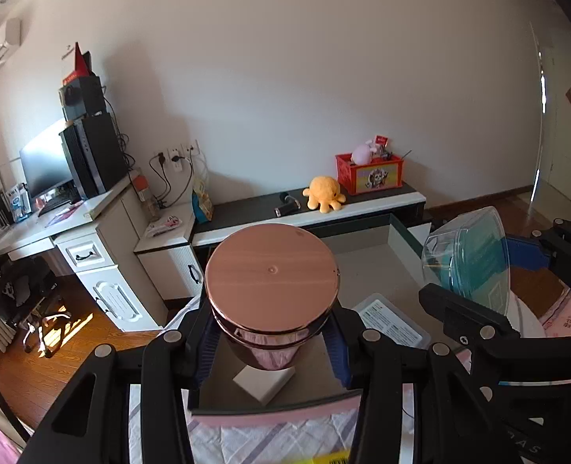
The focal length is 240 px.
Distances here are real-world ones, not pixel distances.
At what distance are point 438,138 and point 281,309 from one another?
1790mm

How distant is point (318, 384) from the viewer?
0.209 m

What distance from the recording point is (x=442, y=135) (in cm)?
133.9

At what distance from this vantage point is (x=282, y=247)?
0.086 meters

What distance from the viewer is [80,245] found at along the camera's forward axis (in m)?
0.748

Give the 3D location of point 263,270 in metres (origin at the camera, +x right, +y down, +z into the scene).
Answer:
(-0.007, 0.013, 0.079)

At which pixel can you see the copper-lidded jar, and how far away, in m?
[270,283], 0.076 m

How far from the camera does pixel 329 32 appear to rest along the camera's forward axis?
952 millimetres

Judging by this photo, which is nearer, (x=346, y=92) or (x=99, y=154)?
(x=99, y=154)

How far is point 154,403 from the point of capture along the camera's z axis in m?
0.043

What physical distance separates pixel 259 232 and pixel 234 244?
1.0 cm

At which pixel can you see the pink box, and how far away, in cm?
(275, 417), 16.1 cm

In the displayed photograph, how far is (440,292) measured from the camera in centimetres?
9.8

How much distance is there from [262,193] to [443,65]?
153.3cm

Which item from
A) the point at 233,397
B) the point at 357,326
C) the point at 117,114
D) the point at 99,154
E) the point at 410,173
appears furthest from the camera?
the point at 410,173

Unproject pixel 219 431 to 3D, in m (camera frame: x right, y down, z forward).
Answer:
(-0.060, 0.199, 0.173)

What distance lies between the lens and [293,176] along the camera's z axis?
1.348m

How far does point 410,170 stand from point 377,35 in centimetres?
89.9

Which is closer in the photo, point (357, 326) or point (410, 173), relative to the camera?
point (357, 326)
